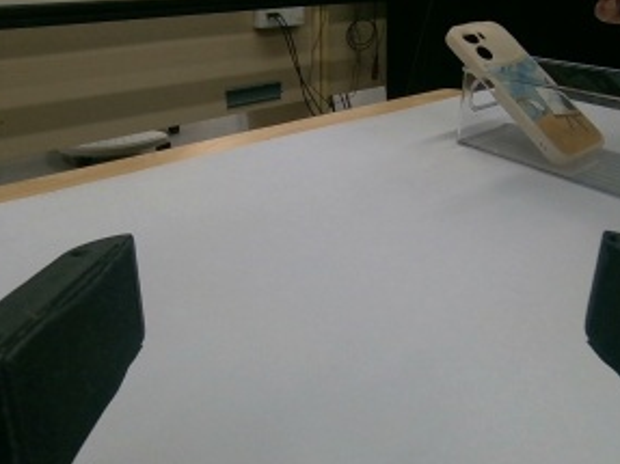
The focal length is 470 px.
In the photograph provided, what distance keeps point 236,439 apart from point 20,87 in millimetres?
1353

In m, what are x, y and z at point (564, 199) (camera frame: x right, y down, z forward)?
(0.195, -0.025, 0.354)

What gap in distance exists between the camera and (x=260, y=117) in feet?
5.589

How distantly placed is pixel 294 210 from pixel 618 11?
0.289 m

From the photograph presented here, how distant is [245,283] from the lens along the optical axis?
26.9cm

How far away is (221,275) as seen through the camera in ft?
0.907

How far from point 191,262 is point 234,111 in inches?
54.82

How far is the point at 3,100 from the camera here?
1.215 m

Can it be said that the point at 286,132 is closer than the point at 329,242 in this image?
No

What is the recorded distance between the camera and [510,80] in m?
0.420

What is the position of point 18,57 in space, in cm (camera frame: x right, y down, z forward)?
(-74.7, -44.8, 118.9)

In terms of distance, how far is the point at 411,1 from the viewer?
139.1cm

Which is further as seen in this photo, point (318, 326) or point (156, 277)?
point (156, 277)

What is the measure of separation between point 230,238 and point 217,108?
1.339 m

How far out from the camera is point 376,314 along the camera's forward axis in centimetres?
24.4

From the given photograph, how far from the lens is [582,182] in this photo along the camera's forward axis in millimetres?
375

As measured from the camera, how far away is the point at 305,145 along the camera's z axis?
1.521 feet

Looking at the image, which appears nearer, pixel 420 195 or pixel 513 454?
pixel 513 454

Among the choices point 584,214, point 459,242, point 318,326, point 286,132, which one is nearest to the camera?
point 318,326

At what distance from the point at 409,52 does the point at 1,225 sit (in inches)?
54.29

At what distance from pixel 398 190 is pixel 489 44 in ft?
0.636

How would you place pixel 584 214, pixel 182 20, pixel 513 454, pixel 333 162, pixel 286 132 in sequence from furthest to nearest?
pixel 182 20 → pixel 286 132 → pixel 333 162 → pixel 584 214 → pixel 513 454

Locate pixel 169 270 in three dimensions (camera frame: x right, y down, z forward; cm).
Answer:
(-8.4, 2.3, 28.2)
